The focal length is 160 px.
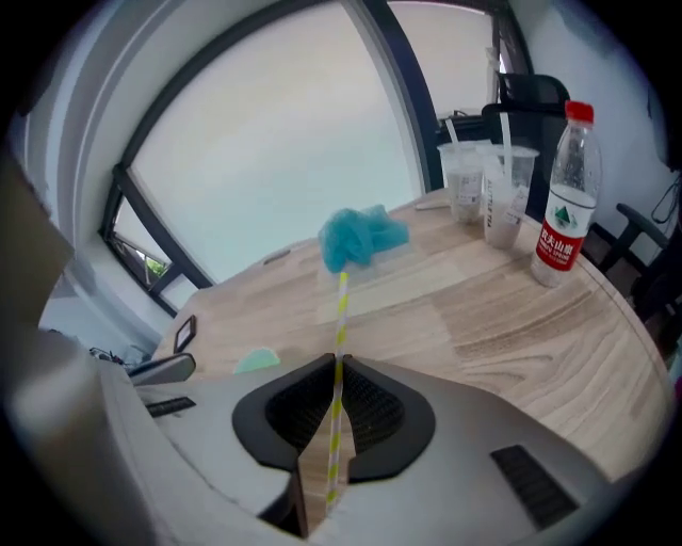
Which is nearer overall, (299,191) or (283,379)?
(283,379)

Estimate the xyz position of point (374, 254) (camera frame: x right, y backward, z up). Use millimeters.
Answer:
(73, -339, 38)

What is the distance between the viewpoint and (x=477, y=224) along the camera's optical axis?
27.3 centimetres

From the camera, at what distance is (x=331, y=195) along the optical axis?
780mm

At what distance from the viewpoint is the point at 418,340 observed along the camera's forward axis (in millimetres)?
179

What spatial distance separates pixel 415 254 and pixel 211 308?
660mm

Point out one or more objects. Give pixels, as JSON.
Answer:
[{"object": "straw", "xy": [340, 321]}]

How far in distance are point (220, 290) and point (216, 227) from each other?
518mm

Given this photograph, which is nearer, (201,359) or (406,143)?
(201,359)

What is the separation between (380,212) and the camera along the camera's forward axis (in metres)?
0.367

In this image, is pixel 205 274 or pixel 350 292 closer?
pixel 350 292

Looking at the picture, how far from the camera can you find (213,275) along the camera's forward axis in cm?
106.6

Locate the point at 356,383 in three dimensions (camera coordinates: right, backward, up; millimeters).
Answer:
(9, -83, -65)

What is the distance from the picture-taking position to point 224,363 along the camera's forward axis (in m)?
0.269

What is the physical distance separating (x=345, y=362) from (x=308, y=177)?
82.3 centimetres

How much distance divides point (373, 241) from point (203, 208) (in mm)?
1025

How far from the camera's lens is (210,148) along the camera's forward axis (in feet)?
1.806

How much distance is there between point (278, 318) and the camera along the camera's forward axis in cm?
31.1
